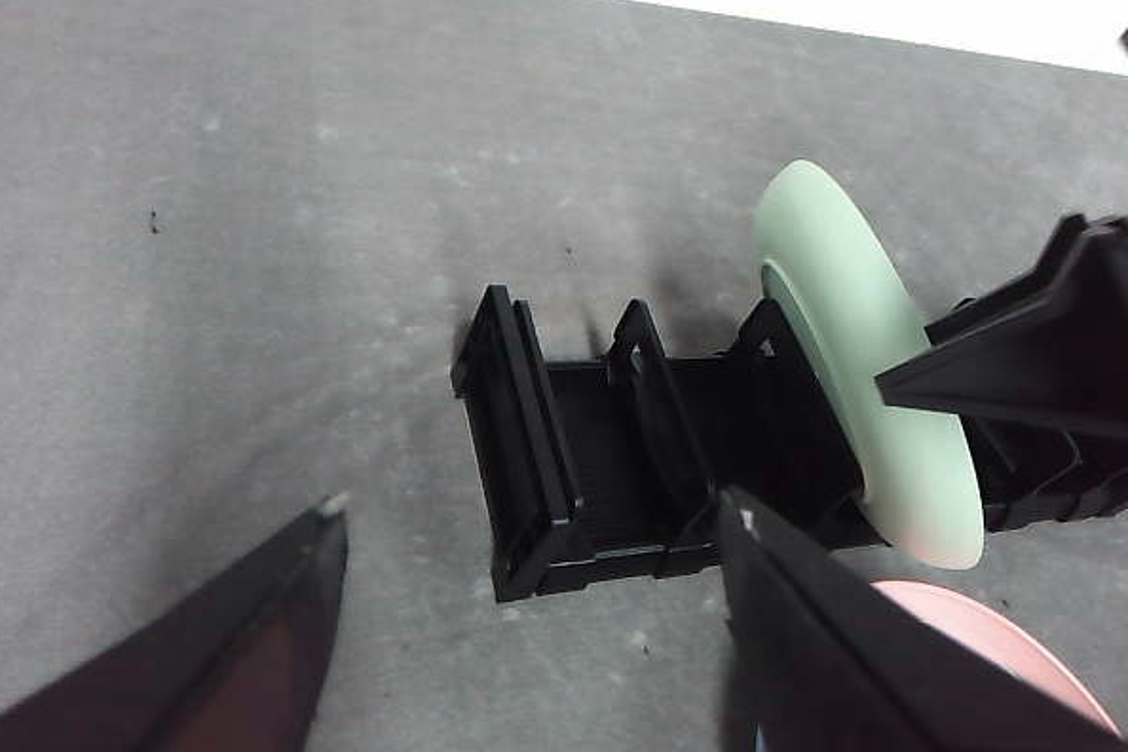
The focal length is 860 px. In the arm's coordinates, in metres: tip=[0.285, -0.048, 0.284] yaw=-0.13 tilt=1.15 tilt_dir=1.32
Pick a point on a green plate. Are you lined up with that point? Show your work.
Green plate: at (853, 350)
Spot straight below the gripper: below the picture
Error right in the picture ≈ 0.156 m
Error up in the picture ≈ 0.161 m
Picture right, in the arm's axes = (cos(yaw), sin(yaw)) = (cos(-0.13), sin(-0.13)) = (0.992, -0.130)
Picture up, in the arm's axes = (-sin(yaw), cos(yaw)) = (0.130, 0.992)
Move = error right × picture right + error up × picture up = 0.156 × (0.992, -0.130) + 0.161 × (0.130, 0.992) = (0.176, 0.139) m
Goal = tip + move = (0.285, -0.048) + (0.176, 0.139) = (0.461, 0.091) m
Distance to move = √(0.176² + 0.139²) = 0.224 m
Lined up (within 0.02 m)? 0.224 ≥ 0.02, so no
